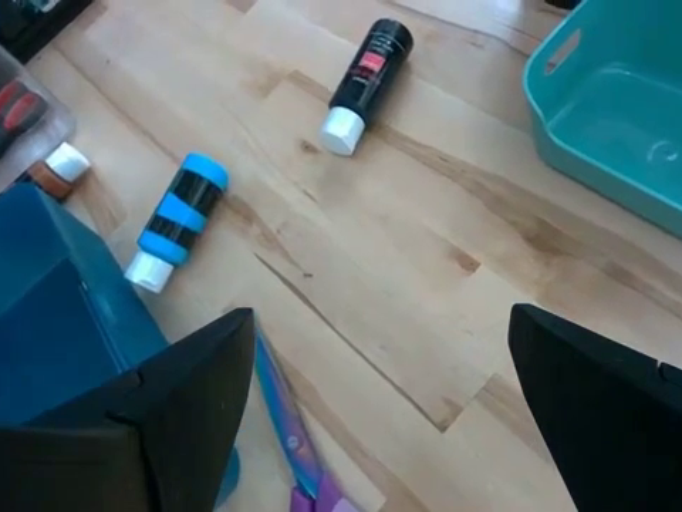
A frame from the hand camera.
Input: For the purple scissors and the black bottle near (x=387, y=44), which is closer to the gripper's fingertips?
Output: the purple scissors
Input: Which way must the small teal bin near (x=668, y=105) move to reach the black bottle near (x=387, y=44), left or right?
Output: left
Input: Is the blue bottle near (x=198, y=187) within 16 cm of the gripper's fingertips by straight-line distance? (Y/N)
Output: N
